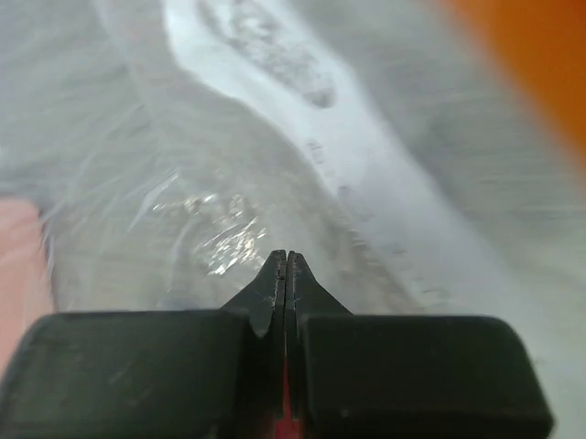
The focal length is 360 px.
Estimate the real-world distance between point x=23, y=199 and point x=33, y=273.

The distance is about 7.6 cm.

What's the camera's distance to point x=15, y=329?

About 34.8 cm from the camera.

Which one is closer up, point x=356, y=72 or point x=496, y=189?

The closer one is point x=496, y=189.

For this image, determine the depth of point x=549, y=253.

It's roughly 16.1 cm from the lens.

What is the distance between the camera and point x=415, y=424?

That's 2.9 cm.

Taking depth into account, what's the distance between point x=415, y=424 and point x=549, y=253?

Straight line: 16.9 cm.

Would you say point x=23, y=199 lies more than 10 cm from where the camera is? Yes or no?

yes

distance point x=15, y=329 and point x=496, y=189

Estimated: 42.9 cm.

